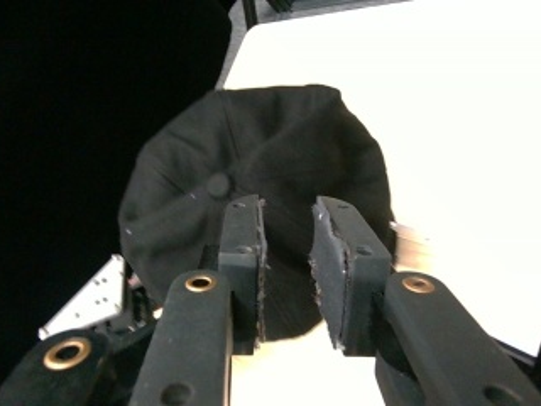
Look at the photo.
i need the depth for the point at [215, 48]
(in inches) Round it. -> 57 in
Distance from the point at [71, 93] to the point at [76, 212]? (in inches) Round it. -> 15 in
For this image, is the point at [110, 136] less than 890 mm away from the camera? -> no
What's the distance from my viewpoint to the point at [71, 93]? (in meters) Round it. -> 1.11 m
